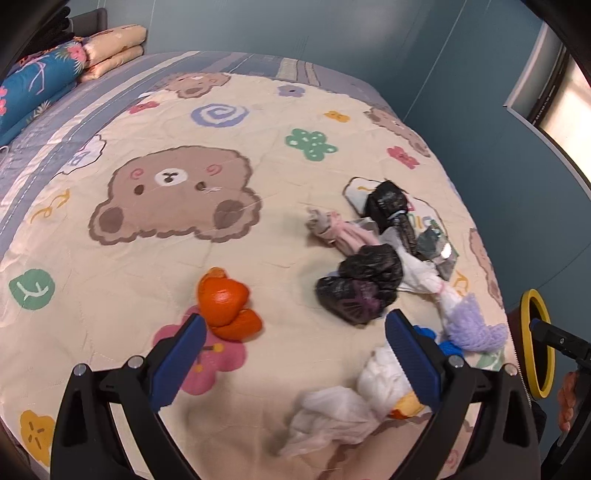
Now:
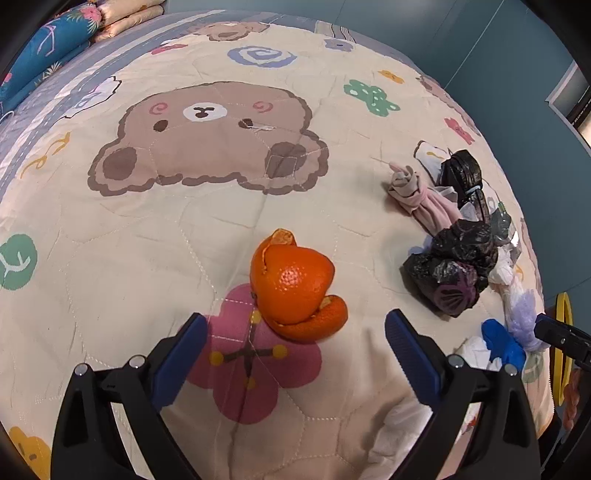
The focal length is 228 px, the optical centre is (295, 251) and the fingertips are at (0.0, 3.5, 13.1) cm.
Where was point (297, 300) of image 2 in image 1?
[220, 312]
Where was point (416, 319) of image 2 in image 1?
[327, 328]
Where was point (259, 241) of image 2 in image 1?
[202, 276]
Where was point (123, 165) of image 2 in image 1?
[114, 221]
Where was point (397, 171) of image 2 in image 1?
[311, 214]
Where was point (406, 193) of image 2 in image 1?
[320, 230]
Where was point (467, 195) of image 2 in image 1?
[389, 220]
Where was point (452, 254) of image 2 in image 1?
[350, 275]
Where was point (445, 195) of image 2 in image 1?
[362, 225]
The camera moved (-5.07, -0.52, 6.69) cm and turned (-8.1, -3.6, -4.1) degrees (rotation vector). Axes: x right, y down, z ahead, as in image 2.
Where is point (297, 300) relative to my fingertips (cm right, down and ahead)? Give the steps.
Match in image 1: (220, 312)
Lens distortion: too large to triangulate
Depth ≈ 10.9 cm
Right of the camera = (x - centre x) × depth / focal length = (297 - 295) × 10.9 / 228 = 0.1 cm
Down from the camera = (y - centre y) × depth / focal length = (300 - 251) × 10.9 / 228 = 2.3 cm
Offset = (right, down, depth) - fingertips = (0.1, 2.3, 10.9) - (0.0, 3.5, 13.1) = (0.1, -1.2, -2.2) cm
Between the fingers? maybe
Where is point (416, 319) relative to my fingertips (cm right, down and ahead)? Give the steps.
Match in image 1: (327, 328)
Lens distortion: too large to triangulate
Depth ≈ 15.1 cm
Right of the camera ≈ 9.2 cm
Down from the camera ≈ 5.3 cm
Offset = (right, down, depth) - fingertips = (9.2, 5.3, 15.1) - (0.0, 3.5, 13.1) = (9.2, 1.8, 2.0) cm
Between the fingers? no
